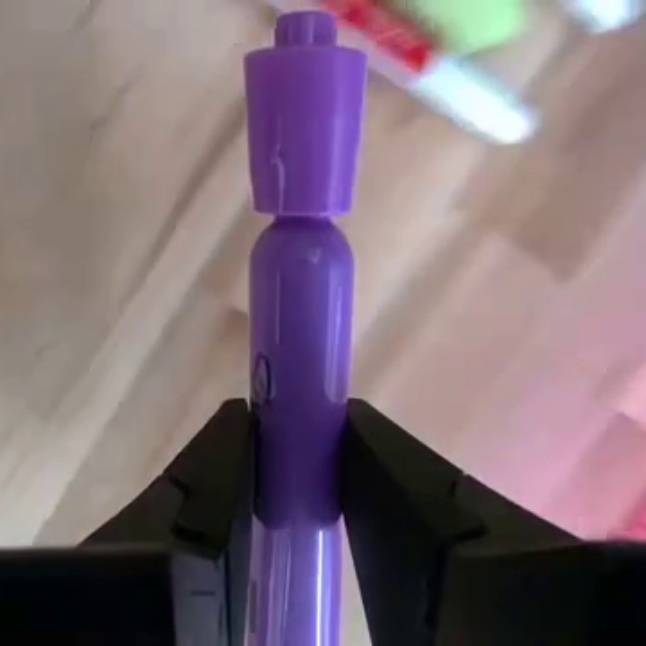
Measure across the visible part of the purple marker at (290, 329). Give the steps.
Physical size ≈ 1.5 cm
Opposite edges: (252, 329), (349, 329)
Size in pixels = 349 - 252 = 97 px
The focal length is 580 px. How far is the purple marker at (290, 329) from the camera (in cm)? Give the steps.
Depth = focal length * physical size / size in pixels = 580 * 1.5 / 97 = 9.0 cm
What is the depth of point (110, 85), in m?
0.115
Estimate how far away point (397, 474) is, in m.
0.074
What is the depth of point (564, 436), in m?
0.172
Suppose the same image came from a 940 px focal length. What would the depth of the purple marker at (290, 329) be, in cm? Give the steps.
Depth = focal length * physical size / size in pixels = 940 * 1.5 / 97 = 14.5 cm
